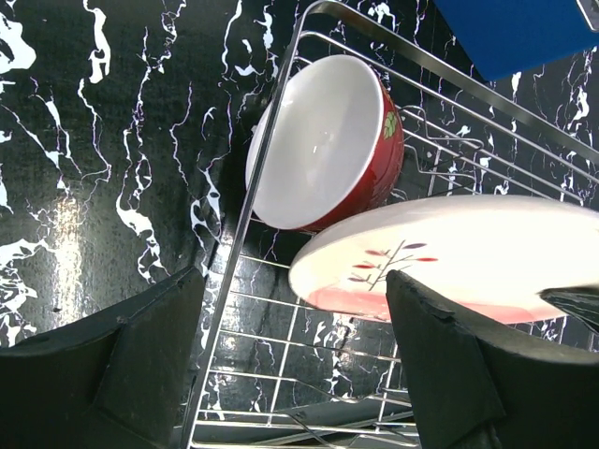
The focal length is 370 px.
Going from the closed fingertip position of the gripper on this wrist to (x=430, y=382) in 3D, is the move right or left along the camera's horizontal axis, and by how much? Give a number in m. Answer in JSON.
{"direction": "right", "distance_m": 0.038}

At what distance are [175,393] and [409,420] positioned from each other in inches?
14.58

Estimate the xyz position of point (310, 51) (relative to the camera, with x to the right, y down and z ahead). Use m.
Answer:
(0.008, -0.156, 0.322)

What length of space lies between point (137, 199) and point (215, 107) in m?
0.097

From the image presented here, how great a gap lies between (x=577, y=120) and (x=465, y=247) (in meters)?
0.407

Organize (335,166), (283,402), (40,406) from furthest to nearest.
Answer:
(283,402)
(335,166)
(40,406)

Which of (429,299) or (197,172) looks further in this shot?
(197,172)

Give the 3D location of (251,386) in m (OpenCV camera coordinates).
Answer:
(-0.045, 0.144, 0.330)

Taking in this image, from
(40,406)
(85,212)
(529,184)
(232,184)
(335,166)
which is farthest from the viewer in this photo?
(529,184)

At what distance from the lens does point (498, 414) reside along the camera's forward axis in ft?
0.220

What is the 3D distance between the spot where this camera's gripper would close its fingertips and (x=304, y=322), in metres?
0.207

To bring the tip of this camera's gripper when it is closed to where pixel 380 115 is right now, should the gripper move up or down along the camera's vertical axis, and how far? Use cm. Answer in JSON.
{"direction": "up", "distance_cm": 8.4}

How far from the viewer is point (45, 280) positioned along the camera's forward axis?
0.859 feet

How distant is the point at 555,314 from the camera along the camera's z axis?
0.271m

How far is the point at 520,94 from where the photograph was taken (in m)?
0.425

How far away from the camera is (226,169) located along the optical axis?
304 millimetres

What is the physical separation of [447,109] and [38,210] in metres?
0.384

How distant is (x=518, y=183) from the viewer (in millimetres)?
434

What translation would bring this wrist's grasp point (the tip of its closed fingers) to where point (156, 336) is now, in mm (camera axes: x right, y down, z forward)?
(-37, 10, -52)

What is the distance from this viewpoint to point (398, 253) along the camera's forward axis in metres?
0.212

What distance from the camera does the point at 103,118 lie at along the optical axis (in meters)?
0.267

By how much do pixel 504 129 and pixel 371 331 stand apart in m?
0.278

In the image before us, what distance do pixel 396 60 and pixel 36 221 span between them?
340 millimetres

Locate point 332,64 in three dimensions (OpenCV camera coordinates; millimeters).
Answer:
(20, -104, 231)

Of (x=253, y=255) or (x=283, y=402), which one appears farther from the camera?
(x=283, y=402)

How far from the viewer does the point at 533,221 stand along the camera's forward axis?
6.94 inches

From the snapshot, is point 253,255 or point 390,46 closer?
point 253,255
